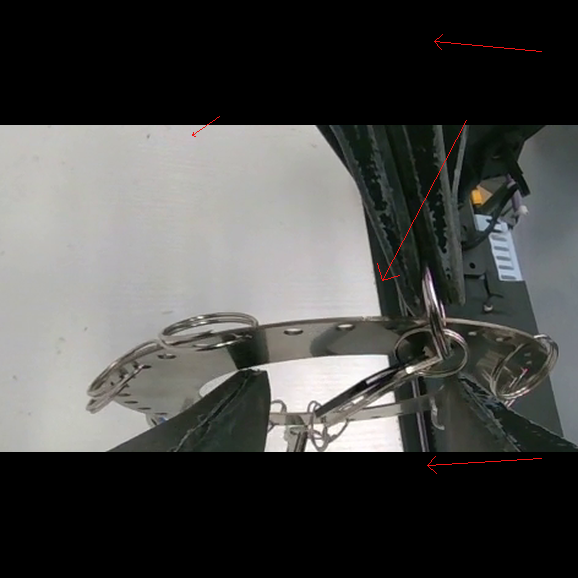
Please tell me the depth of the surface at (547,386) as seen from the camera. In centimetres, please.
~44.8cm

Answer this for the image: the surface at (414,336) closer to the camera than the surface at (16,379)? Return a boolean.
True

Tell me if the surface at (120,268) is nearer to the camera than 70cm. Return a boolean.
True

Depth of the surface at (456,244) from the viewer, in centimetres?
~10.7cm

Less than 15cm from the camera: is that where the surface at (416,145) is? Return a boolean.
True

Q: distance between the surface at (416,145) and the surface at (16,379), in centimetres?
~32.8cm

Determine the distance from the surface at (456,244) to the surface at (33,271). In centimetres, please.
~34.4cm

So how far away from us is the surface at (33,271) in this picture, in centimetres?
~38.4cm

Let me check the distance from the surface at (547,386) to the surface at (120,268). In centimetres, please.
~36.9cm

